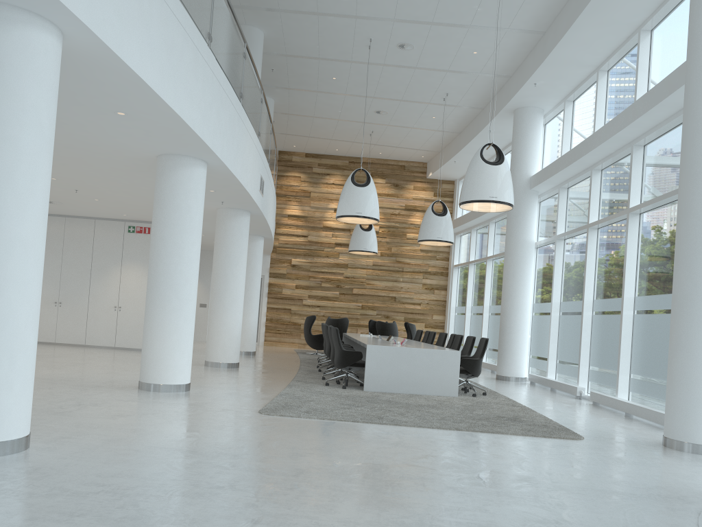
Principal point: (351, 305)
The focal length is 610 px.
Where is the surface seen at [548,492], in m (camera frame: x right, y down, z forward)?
(1.40, 1.32, 4.31)

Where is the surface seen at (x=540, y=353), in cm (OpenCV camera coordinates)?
(427, 107, 1371)

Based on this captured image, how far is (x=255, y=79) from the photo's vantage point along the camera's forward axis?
1028 centimetres

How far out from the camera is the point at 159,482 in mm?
3855

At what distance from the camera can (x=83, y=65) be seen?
5156mm

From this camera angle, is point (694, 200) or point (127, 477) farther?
point (694, 200)

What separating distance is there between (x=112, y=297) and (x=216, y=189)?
19.2 ft

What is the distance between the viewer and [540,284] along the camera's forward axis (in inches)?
552

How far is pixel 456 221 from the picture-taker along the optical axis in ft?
64.1

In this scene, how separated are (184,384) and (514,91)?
373 inches

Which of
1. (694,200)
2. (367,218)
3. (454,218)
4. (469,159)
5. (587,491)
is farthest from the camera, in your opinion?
(454,218)

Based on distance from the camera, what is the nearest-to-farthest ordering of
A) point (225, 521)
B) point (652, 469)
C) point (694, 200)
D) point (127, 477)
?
1. point (225, 521)
2. point (127, 477)
3. point (652, 469)
4. point (694, 200)

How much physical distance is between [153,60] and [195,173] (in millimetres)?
2531

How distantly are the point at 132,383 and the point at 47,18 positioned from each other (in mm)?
5341

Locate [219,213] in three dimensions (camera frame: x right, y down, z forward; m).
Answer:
(-2.56, -1.81, 11.87)

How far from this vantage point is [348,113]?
653 inches

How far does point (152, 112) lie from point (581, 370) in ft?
28.2

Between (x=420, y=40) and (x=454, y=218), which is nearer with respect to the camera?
(x=420, y=40)

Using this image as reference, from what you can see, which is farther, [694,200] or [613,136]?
[613,136]

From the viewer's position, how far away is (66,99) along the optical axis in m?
6.08

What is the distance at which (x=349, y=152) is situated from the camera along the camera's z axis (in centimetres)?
2047

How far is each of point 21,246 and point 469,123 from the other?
566 inches

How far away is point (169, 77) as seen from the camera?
5985 millimetres
